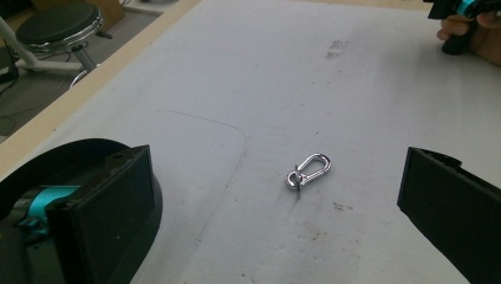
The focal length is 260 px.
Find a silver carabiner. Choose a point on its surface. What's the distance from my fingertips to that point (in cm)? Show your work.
Where the fingertips would meet: at (273, 156), depth ≈ 11.2 cm
Silver carabiner: at (298, 180), depth ≈ 23.1 cm
Forward = object depth - fingertip depth = 23.1 - 11.2 = 11.9 cm
Right of the fingertips ≈ 3.3 cm
Down from the fingertips ≈ 2.9 cm
Total distance = √(forward² + right² + down²) = √(11.9² + 3.3² + 2.9²) = 12.7 cm
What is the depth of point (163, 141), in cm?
28.5
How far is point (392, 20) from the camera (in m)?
0.402
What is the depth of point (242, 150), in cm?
26.5
